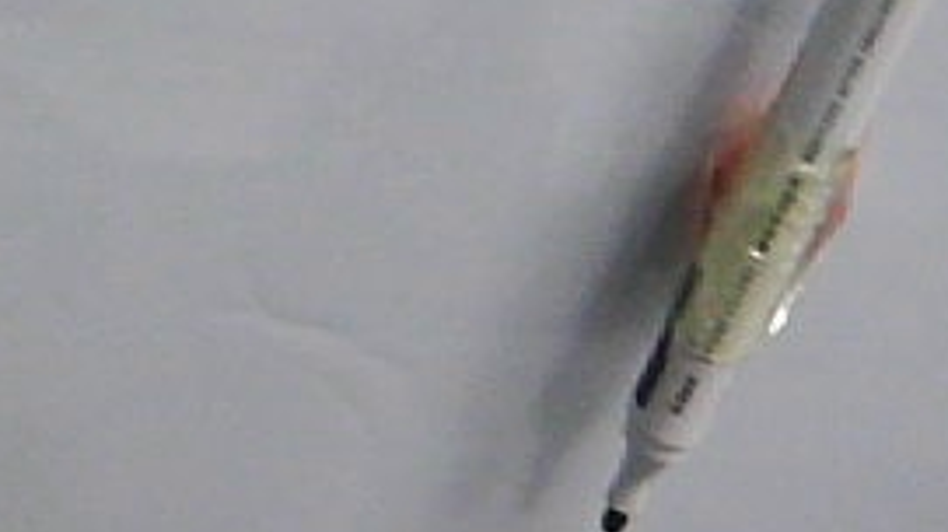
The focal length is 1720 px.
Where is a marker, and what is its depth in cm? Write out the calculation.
Position in the image: (760, 236)
Opposite edges: (744, 162), (833, 204)
Size in pixels = √((833 - 744)² + (204 - 162)²) = 98 px
Actual size ≈ 1.5 cm
Depth = focal length × actual size / size in pixels = 1720 × 1.5 / 98 = 26.3 cm
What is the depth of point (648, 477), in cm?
30.0
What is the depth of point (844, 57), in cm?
25.6
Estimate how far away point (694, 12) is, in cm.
26.9
